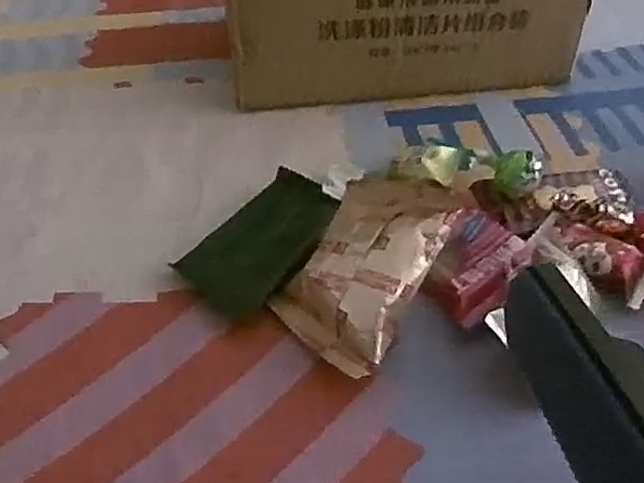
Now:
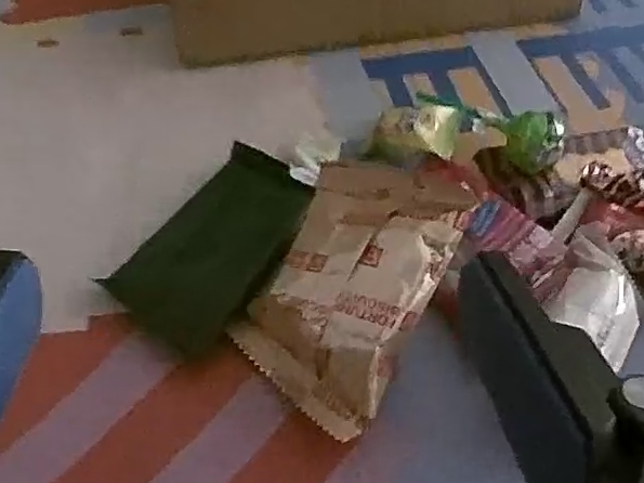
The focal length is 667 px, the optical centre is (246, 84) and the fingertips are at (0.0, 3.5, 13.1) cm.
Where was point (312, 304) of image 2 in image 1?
[334, 276]
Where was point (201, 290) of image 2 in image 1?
[248, 274]
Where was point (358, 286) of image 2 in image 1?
[370, 264]
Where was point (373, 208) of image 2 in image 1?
[385, 211]
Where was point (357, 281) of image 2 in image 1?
[369, 260]
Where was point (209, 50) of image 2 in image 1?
[261, 98]
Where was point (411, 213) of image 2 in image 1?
[412, 214]
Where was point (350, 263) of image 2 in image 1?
[365, 248]
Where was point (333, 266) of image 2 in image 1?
[352, 250]
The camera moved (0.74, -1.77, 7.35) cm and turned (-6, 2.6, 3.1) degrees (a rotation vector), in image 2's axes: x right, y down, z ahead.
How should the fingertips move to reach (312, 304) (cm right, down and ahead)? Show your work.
Match in image 1: (334, 276)
Lens distortion: small
With the camera's turn undone = (334, 276) rotated by (6, -2.6, -3.1) degrees = (310, 198)
Shift in y = 198 - 304 = -106 px
Pixels from centre = 198 - 84 = 114 px
Depth = (focal length * move down - pixels from centre * move ahead) / shift = (667 * (-1.77) - 114 * 7.35) / (-106) = (-1180.59 - 837.9) / (-106) = -2018.49 / (-106) = 19.0 cm
Right of the camera ≈ 2.0 cm
Down from the camera ≈ 6.6 cm
From the fingertips = (right, down, depth) - fingertips = (2.0, 6.6, 19.0) - (0.0, 3.5, 13.1) = (2.0, 3.1, 5.9) cm
Between the fingers? no
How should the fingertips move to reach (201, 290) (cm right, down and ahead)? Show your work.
Match in image 1: (248, 274)
Lens distortion: small
With the camera's turn undone = (248, 274) rotated by (6, -2.6, -3.1) degrees = (226, 201)
Shift in y = 201 - 290 = -89 px
Pixels from centre = 201 - 84 = 117 px
Depth = (focal length * move down - pixels from centre * move ahead) / shift = (667 * (-1.77) - 117 * 7.35) / (-89) = (-1180.59 - 859.95) / (-89) = -2040.54 / (-89) = 22.9 cm
Right of the camera ≈ -1.6 cm
Down from the camera ≈ 7.3 cm
From the fingertips = (right, down, depth) - fingertips = (-1.6, 7.3, 22.9) - (0.0, 3.5, 13.1) = (-1.6, 3.8, 9.8) cm
Between the fingers? no
